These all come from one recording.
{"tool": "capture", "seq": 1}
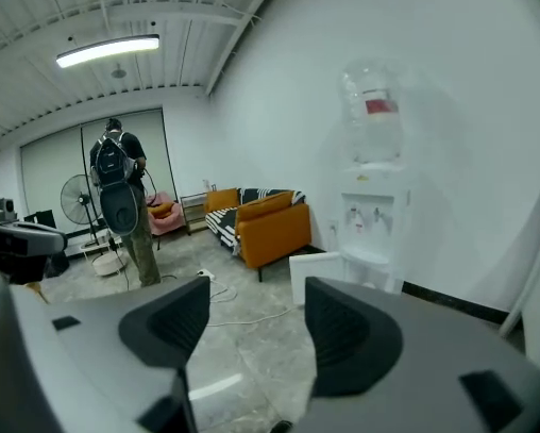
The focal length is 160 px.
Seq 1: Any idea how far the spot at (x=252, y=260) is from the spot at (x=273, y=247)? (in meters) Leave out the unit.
0.21
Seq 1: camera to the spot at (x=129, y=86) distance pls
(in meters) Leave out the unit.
1.74
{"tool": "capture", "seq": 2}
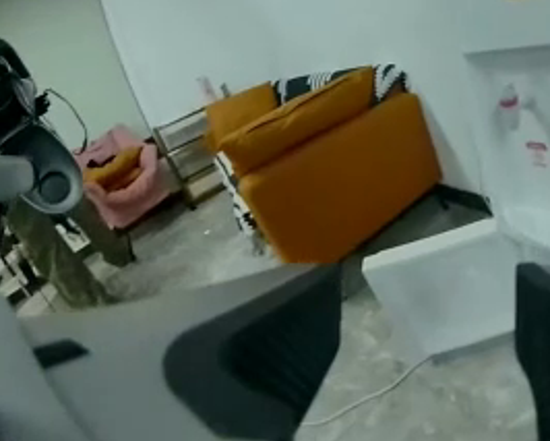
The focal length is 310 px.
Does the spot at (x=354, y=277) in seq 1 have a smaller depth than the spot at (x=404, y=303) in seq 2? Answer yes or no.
No.
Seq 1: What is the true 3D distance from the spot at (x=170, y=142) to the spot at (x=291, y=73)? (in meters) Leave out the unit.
2.62
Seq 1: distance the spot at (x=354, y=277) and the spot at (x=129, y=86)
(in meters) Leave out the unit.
4.21
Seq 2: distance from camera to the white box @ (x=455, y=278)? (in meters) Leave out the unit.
0.60
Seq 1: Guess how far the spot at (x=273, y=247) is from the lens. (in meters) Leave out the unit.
1.35
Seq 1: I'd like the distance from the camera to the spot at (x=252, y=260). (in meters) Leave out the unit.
1.26
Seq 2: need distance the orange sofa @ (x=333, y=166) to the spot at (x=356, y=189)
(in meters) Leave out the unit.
0.12
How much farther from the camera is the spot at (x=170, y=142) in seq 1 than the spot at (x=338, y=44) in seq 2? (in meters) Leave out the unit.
1.30
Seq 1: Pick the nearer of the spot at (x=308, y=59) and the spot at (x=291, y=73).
spot at (x=308, y=59)
